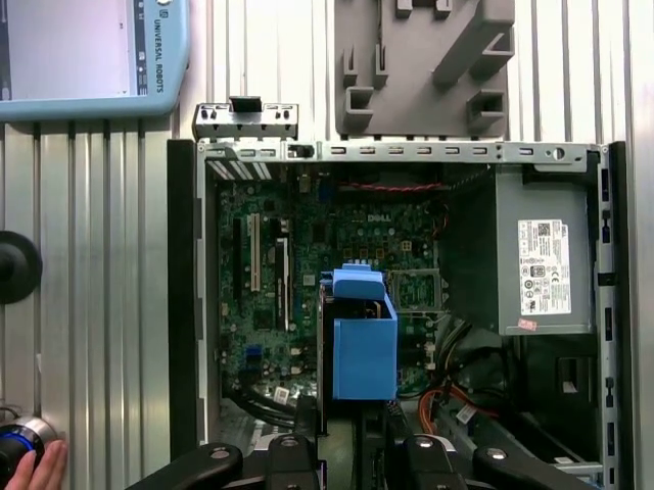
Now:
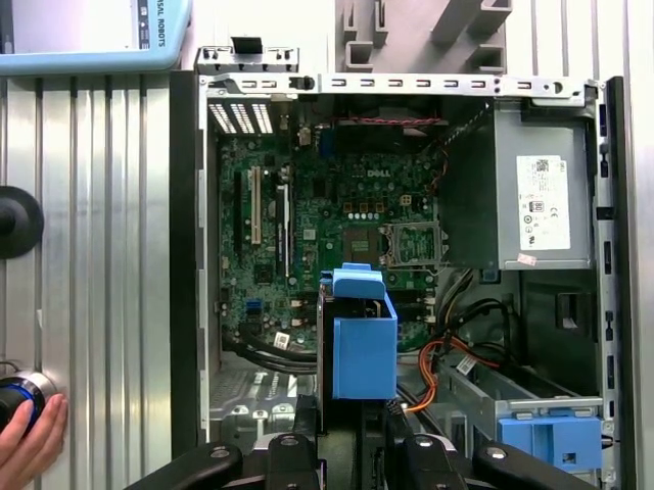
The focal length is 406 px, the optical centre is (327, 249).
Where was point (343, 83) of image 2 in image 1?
[343, 151]
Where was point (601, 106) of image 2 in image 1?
[603, 171]
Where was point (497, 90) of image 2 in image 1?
[498, 156]
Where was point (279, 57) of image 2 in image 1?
[278, 116]
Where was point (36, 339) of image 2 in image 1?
[35, 383]
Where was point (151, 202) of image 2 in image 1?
[150, 247]
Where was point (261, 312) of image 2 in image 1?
[261, 359]
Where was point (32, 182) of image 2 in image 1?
[30, 226]
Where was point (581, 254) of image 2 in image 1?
[582, 319]
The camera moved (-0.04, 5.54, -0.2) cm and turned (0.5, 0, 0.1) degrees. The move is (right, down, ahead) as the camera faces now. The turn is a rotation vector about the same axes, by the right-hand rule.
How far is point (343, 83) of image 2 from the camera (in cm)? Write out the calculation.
Match in image 1: (343, 151)
Lens distortion: small
Without the rotation = (343, 151) rotated by (-0.5, 0, -0.1) degrees = (343, 155)
Shift in y = 155 - 83 = 72 px
Pixels from centre = 155 - 249 = -94 px
Depth = (focal length * move down - pixels from centre * move ahead) / shift = (406 * 5.54 - (-94) * (-0.2)) / 72 = (2249.24 - 18.8) / 72 = 2230.44 / 72 = 31.0 cm
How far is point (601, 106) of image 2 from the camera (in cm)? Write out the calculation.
Match in image 1: (603, 171)
Lens distortion: small
Without the rotation = (603, 171) rotated by (-0.5, 0, -0.1) degrees = (602, 174)
Shift in y = 174 - 106 = 68 px
Pixels from centre = 174 - 249 = -75 px
Depth = (focal length * move down - pixels from centre * move ahead) / shift = (406 * 5.54 - (-75) * (-0.2)) / 68 = (2249.24 - 15) / 68 = 2234.24 / 68 = 32.9 cm
